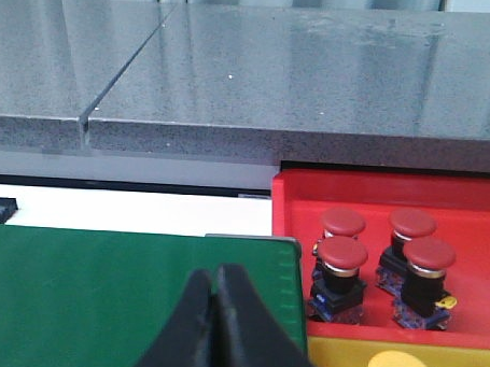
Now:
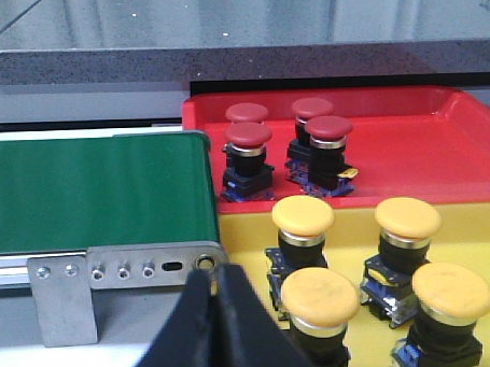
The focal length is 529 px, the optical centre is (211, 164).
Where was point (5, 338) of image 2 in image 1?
out of view
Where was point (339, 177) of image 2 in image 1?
[436, 305]
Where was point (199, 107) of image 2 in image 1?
[289, 184]
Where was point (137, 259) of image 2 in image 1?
out of view
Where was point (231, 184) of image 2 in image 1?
[319, 298]
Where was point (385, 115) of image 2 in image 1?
[485, 211]
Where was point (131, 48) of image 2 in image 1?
[228, 126]
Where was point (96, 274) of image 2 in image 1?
out of view
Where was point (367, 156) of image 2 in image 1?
[464, 264]
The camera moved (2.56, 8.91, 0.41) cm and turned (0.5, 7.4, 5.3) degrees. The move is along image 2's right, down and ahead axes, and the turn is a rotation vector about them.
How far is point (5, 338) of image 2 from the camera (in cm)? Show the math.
Match in image 1: out of view, so can't triangulate
Depth by eye ≈ 33.8 cm
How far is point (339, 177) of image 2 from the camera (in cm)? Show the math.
Match in image 1: (436, 305)
Lens distortion: small
Without the rotation = (436, 305) rotated by (-0.5, -7.4, -5.3) degrees = (371, 286)
Parallax in y = 286 − 177 = 109 px
Pixels from centre = 286 − 164 = 122 px
Depth = (focal length × move down − pixels from centre × move ahead) / parallax = (529 × 8.91 − 122 × 0.41) / 109 = (4713.39 − 50.02) / 109 = 4663.37 / 109 = 42.8 cm
